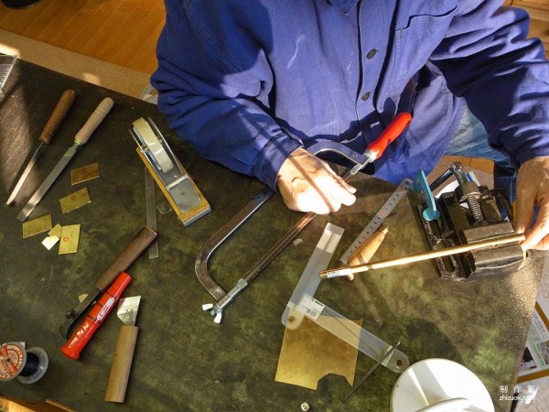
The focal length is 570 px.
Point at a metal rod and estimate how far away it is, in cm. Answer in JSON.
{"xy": [419, 257], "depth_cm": 85.0}
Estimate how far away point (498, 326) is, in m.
0.869
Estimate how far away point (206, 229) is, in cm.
97.7
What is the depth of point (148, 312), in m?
0.926
